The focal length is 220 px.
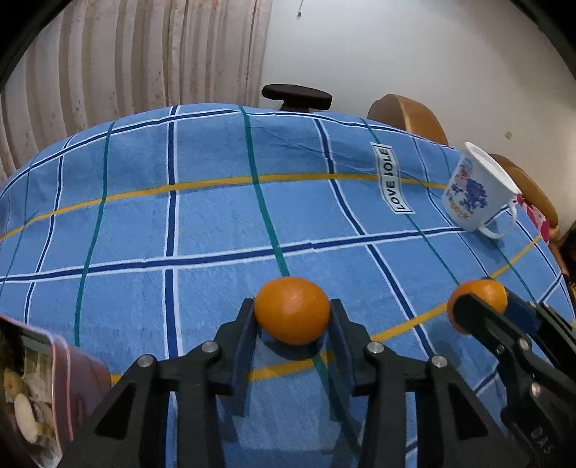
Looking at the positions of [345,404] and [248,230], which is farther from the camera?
[248,230]

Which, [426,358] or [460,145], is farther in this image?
[460,145]

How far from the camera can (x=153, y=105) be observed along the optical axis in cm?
83.6

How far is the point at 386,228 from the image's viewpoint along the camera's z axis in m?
0.196

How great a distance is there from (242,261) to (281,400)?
0.091 meters

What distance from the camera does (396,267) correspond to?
165 millimetres

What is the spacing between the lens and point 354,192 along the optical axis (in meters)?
0.216

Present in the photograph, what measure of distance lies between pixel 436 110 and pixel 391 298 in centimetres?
258.5

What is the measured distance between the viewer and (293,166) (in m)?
0.205

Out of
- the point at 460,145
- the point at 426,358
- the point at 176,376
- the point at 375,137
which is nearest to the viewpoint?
the point at 176,376

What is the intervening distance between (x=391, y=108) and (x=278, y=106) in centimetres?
132.6

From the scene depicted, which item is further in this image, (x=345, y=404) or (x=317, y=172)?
(x=317, y=172)

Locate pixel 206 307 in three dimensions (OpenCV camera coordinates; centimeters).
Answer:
(-4.9, 3.6, 12.2)

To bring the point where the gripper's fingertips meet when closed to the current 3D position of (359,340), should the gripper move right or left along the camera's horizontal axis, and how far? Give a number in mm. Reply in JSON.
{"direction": "right", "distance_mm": 29}

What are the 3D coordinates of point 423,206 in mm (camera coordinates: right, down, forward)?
(169, -53, 241)

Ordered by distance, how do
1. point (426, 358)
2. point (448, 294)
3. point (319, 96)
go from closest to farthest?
point (426, 358) → point (448, 294) → point (319, 96)

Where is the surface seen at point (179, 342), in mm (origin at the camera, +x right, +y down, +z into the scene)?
(-62, 53, 104)

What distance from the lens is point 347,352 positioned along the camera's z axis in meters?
0.077

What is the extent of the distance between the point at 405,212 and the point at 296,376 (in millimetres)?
205

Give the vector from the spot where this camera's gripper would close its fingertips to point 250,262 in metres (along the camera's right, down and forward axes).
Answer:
(-0.027, -0.025, 0.018)

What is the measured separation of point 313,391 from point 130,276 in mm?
137

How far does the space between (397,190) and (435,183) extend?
3.47 inches

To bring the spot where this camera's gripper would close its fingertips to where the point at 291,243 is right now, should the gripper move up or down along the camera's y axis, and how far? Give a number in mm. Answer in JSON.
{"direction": "up", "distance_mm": 38}

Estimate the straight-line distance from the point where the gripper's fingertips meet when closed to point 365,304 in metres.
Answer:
0.052

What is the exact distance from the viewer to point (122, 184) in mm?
164

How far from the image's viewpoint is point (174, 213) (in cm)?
16.3

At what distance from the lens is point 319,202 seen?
19.7cm
